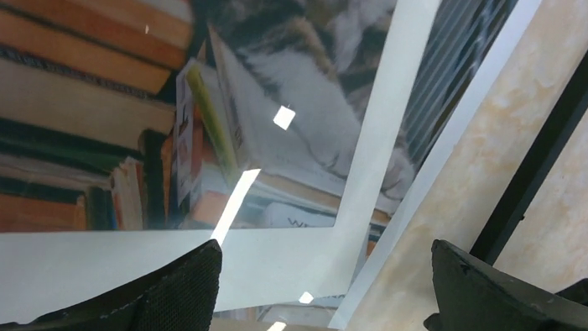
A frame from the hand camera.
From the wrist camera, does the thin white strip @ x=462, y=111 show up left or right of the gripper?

Right.

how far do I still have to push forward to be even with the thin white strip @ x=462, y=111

10.1 centimetres.

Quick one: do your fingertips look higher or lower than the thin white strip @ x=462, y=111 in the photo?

Lower.

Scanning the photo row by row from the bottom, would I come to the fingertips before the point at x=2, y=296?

No.

